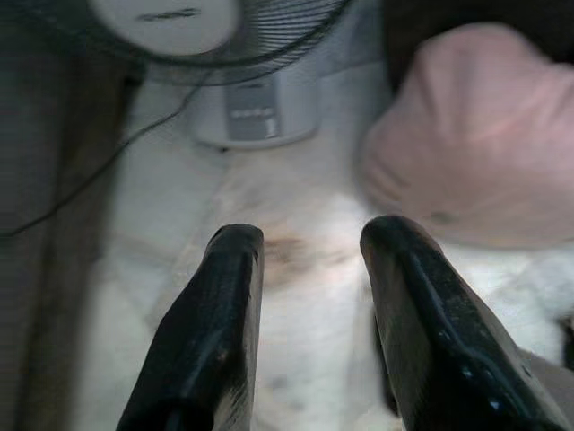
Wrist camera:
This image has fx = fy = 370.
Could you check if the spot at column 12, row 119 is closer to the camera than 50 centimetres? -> Yes
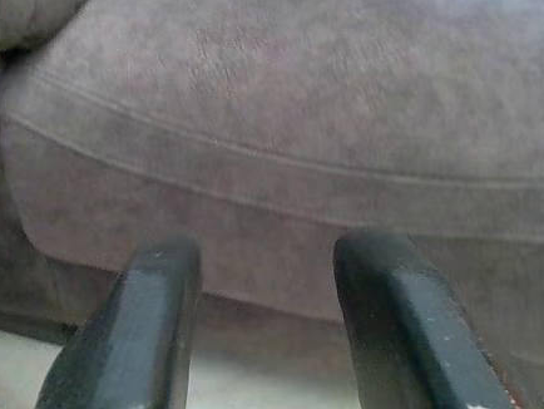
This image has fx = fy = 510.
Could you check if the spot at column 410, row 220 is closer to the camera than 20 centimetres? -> No
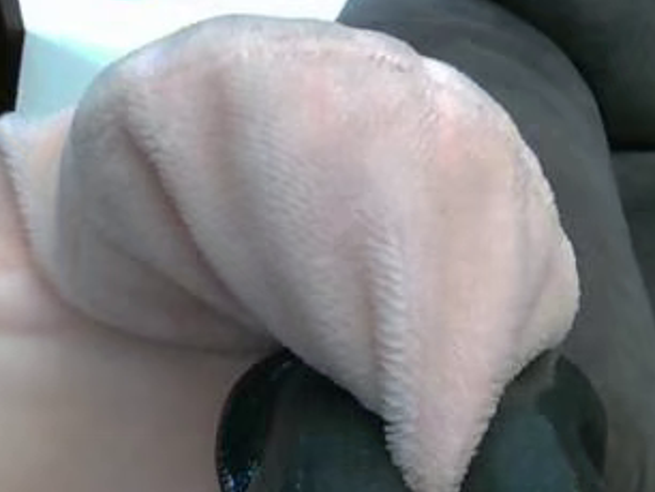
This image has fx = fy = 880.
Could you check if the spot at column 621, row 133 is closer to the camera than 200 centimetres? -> Yes
